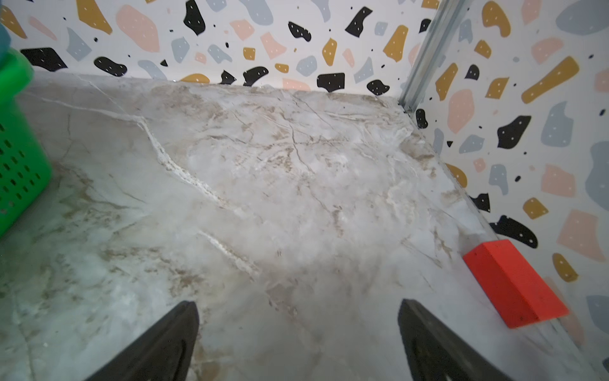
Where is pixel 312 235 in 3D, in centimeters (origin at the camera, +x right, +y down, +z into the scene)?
(1.2, 4.1, 20.4)

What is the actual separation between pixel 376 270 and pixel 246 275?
113 mm

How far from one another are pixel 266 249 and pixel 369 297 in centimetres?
9.4

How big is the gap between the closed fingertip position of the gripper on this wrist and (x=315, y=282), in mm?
85

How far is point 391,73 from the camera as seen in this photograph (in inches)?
16.53

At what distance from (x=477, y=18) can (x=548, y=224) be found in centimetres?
29.0

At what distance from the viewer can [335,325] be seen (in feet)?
0.519

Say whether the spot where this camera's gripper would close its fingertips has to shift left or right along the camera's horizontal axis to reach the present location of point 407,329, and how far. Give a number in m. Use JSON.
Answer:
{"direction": "right", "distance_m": 0.046}

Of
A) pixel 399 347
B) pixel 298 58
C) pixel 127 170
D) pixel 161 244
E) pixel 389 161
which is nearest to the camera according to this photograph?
pixel 399 347

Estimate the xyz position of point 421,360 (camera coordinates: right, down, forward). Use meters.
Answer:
(0.047, 0.062, 0.083)

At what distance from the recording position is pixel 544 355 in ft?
0.527

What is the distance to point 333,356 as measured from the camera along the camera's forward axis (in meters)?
0.147

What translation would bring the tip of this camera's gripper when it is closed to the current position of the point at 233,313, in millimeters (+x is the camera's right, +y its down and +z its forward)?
(-50, 34, 62)

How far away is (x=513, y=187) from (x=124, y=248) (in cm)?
43.1

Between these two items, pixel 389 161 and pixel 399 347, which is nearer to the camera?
pixel 399 347

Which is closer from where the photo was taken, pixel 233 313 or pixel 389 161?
pixel 233 313

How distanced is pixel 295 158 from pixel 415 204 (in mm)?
150

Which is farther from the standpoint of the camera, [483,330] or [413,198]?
[413,198]

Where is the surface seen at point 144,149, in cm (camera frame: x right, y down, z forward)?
(-18.6, -4.4, 25.4)

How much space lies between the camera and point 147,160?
242 mm

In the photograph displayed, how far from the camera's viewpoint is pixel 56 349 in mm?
134

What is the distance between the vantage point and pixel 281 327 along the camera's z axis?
0.154 meters

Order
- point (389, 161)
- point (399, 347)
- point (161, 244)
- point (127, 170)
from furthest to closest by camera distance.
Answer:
point (389, 161) > point (127, 170) > point (161, 244) > point (399, 347)

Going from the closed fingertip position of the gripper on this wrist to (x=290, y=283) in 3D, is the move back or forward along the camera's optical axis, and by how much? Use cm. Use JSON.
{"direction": "forward", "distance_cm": 7.9}

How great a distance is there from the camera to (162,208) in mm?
206

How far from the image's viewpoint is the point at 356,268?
0.619 ft
